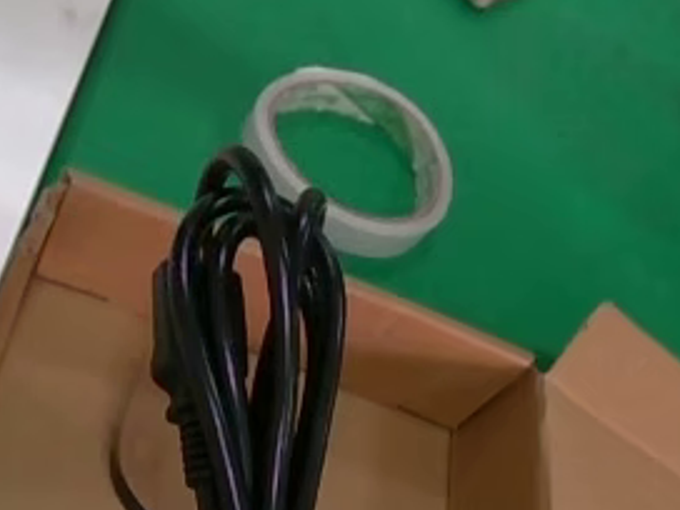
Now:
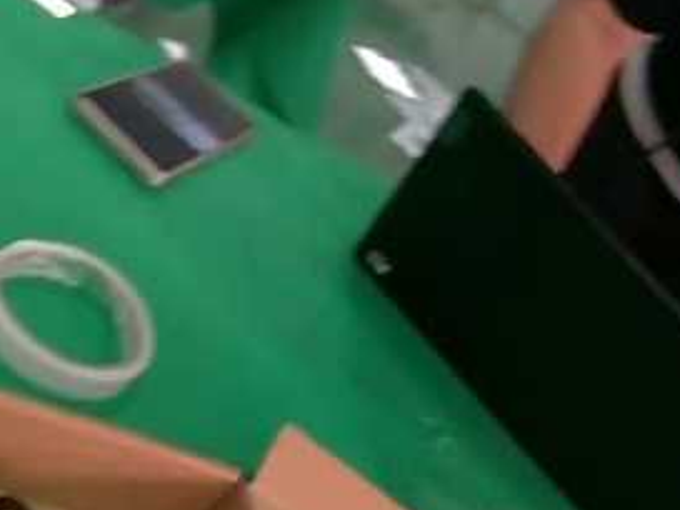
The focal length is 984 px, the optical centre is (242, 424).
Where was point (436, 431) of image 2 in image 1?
out of view
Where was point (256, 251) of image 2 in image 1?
[599, 88]
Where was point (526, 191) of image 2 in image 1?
out of view
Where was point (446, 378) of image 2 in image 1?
out of view
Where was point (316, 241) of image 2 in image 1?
out of view
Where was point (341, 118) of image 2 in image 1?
out of view
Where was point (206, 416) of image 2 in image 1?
[508, 284]
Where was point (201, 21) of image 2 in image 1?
out of view
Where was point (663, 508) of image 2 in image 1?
out of view
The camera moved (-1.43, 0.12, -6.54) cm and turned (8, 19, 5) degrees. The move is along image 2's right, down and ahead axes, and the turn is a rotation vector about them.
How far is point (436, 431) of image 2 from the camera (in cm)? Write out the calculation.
Match in image 1: out of view, so can't triangulate
Depth ≈ 65.5 cm
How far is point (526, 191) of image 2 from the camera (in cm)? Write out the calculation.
Match in image 1: out of view, so can't triangulate
Depth ≈ 57.7 cm
